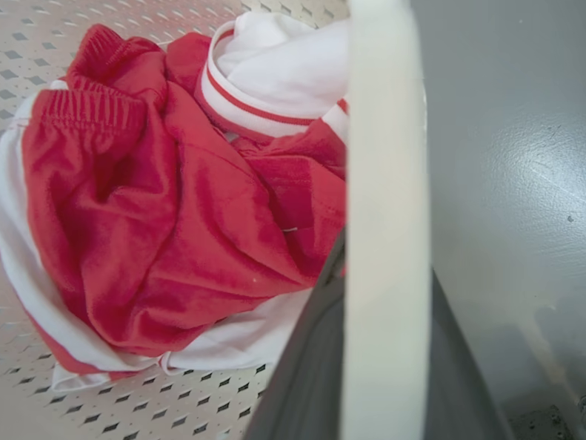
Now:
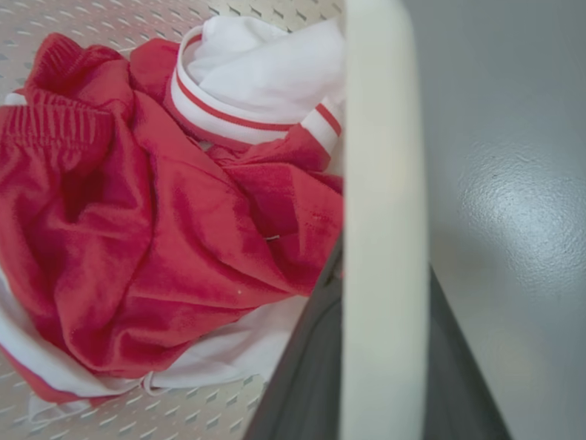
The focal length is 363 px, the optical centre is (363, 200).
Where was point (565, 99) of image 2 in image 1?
out of view
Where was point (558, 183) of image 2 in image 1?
out of view
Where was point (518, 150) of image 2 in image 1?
out of view
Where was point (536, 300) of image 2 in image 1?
out of view
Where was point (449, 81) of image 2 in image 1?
out of view
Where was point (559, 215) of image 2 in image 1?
out of view
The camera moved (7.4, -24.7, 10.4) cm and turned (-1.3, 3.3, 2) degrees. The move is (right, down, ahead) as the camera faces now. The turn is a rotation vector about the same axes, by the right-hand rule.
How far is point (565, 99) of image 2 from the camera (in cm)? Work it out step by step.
Same point in image 1: out of view, so can't triangulate
Depth ≈ 17.7 cm
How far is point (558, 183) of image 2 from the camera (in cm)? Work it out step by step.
Same point in image 1: out of view, so can't triangulate
Depth ≈ 18.1 cm
